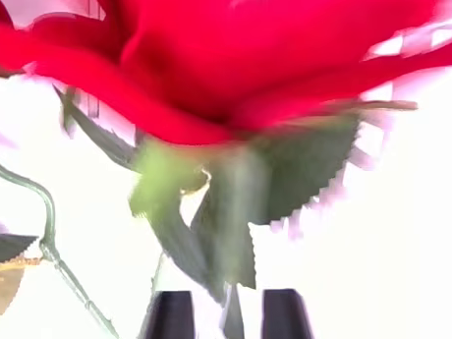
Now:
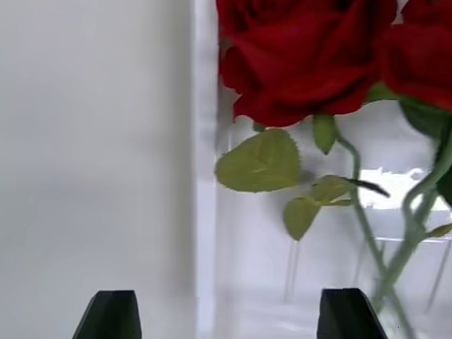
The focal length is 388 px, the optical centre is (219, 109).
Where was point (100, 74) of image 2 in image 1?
out of view
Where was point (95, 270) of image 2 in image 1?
out of view
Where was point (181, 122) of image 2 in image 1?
out of view
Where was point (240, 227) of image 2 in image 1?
out of view
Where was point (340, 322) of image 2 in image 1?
on the gripper
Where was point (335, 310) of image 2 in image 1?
on the gripper
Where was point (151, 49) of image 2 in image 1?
out of view
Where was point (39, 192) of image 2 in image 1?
out of view
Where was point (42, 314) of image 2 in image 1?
out of view
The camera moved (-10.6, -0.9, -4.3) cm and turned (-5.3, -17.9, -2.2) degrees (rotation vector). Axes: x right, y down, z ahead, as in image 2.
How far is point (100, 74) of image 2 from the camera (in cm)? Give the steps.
In image 1: out of view, so can't triangulate
Depth by eye ≈ 25.5 cm
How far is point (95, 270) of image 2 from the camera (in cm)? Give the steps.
In image 1: out of view, so can't triangulate
Depth by eye ≈ 31.9 cm
